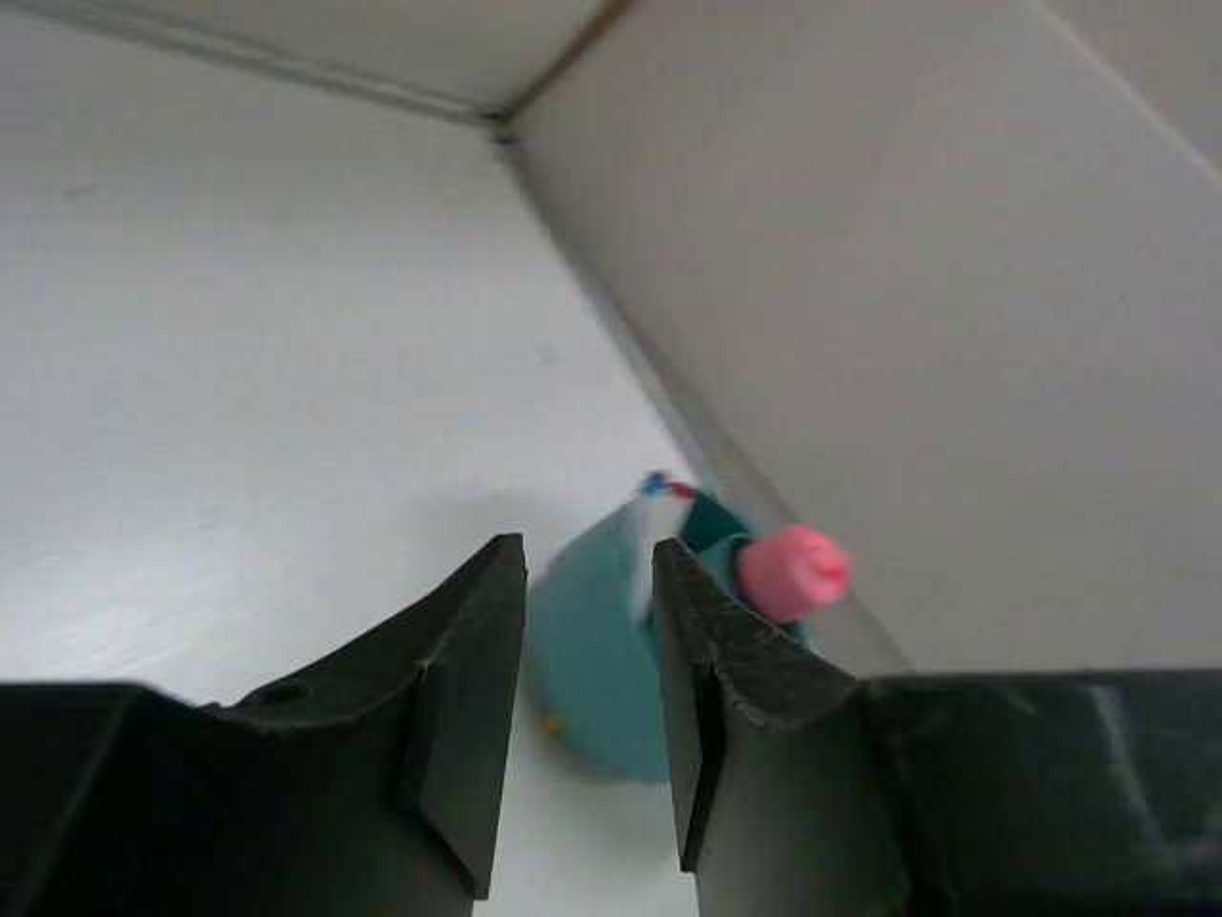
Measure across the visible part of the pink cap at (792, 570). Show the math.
Real size ≈ 4.0 cm
Edge pixels: (774, 533), (811, 608)
Size in the image = √((811 - 774)² + (608 - 533)²) = 84 px
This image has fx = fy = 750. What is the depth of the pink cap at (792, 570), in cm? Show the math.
Depth = focal length × real size / size in the image = 750 × 4.0 / 84 = 35.7 cm
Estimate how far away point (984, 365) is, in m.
0.596
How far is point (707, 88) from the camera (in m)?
0.665
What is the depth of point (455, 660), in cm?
8.8
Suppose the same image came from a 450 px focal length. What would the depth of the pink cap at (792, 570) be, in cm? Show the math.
Depth = focal length × real size / size in the image = 450 × 4.0 / 84 = 21.4 cm
